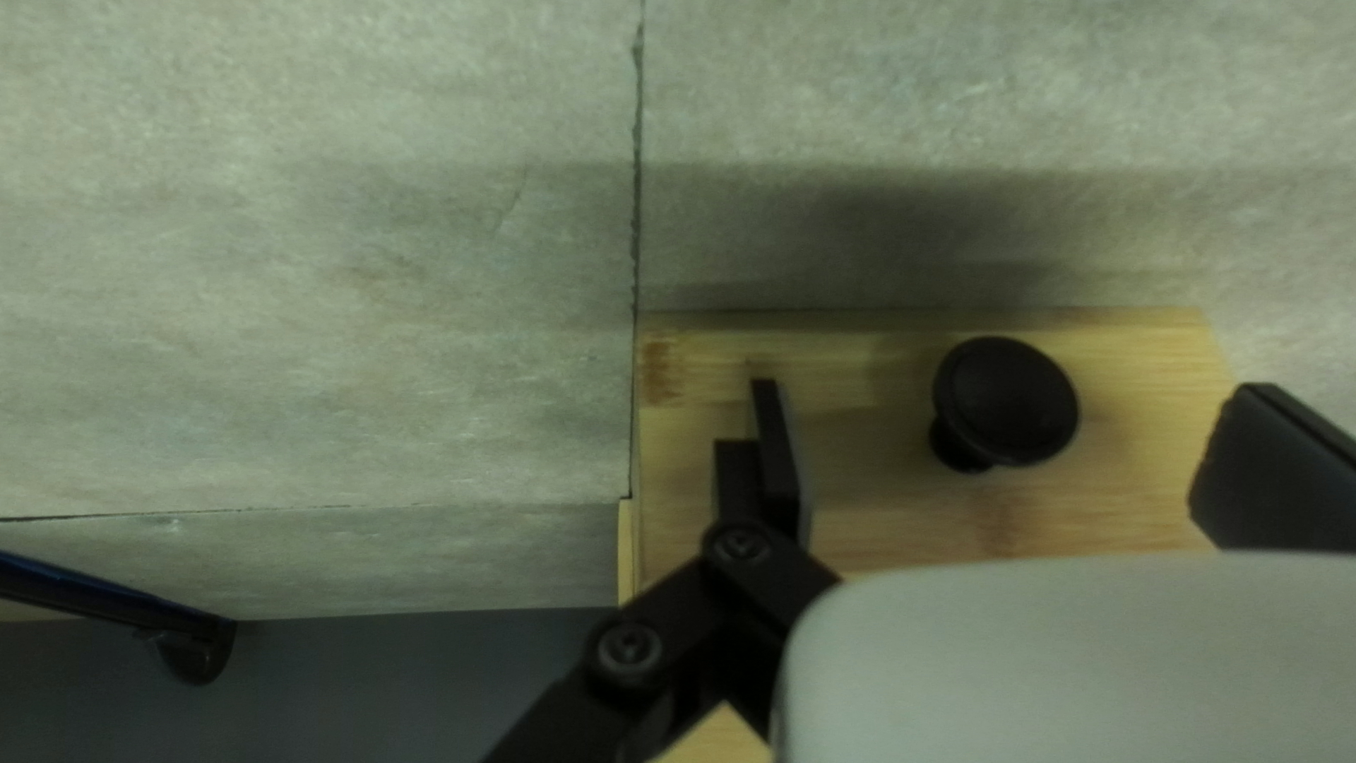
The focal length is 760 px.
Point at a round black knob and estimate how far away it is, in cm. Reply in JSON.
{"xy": [1007, 403], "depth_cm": 15.9}
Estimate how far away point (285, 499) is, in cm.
32.1
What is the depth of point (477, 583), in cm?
51.0
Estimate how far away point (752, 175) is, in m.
0.147
